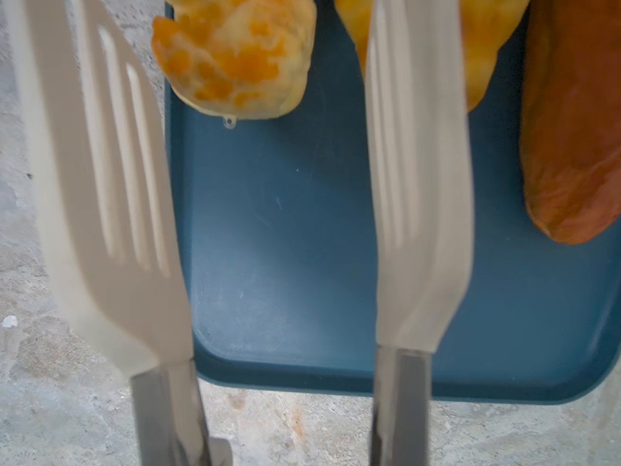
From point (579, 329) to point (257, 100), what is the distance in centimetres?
23.0

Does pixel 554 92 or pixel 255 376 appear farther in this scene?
pixel 255 376

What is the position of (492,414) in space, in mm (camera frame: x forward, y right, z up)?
(215, 123, -116)

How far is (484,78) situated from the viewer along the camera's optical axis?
141mm

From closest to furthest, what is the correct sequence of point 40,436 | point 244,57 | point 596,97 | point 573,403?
point 244,57 → point 596,97 → point 40,436 → point 573,403

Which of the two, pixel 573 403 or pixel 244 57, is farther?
pixel 573 403

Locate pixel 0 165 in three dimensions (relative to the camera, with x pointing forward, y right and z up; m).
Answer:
(0.153, -0.157, 0.032)

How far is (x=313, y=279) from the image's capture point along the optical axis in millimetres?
178

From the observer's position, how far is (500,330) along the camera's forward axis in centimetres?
19.9

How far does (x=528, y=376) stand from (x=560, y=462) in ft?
0.272

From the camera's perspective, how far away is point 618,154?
14.9cm

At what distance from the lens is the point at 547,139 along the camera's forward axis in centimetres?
15.7

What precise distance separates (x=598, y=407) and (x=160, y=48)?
0.326 metres

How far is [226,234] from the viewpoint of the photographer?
0.169 metres

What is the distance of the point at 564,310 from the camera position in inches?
7.99

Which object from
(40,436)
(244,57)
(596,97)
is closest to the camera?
(244,57)

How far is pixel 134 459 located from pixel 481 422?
23.4 centimetres

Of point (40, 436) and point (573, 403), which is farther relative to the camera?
point (573, 403)

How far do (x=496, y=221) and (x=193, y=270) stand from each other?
0.558 feet

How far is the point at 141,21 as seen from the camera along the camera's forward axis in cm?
15.3

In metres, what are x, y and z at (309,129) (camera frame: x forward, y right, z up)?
(0.166, -0.002, 0.047)

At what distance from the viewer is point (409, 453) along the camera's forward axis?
0.059 m

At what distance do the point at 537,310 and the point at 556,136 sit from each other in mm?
100
